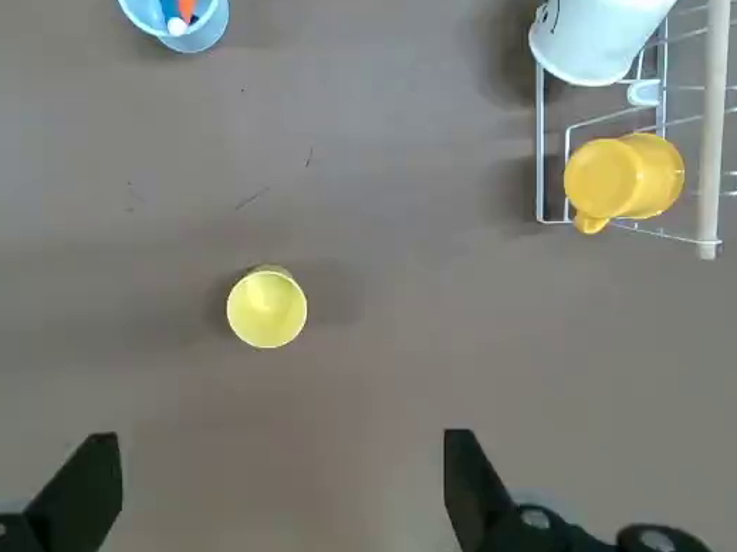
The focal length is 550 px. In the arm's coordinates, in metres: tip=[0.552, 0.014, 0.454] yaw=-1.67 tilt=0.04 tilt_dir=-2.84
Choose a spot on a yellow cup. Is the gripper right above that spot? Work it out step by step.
Yellow cup: at (629, 175)
Going straight down, the gripper lands at: (304, 229)
Offset right in the image ≈ 0.257 m
Offset up in the image ≈ 0.061 m
Image right, in the arm's axes = (cos(yaw), sin(yaw)) = (cos(-1.67), sin(-1.67)) = (-0.099, -0.995)
Image up, in the arm's axes = (-sin(yaw), cos(yaw)) = (0.995, -0.099)
Move = offset right × image right + offset up × image up = 0.257 × (-0.099, -0.995) + 0.061 × (0.995, -0.099) = (0.035, -0.262) m
Target = tip + move = (0.552, 0.014) + (0.035, -0.262) = (0.587, -0.248) m
Distance to move = √(0.035² + (-0.262)²) = 0.264 m
Lined up (within 0.02 m)? 0.264 ≥ 0.02, so no
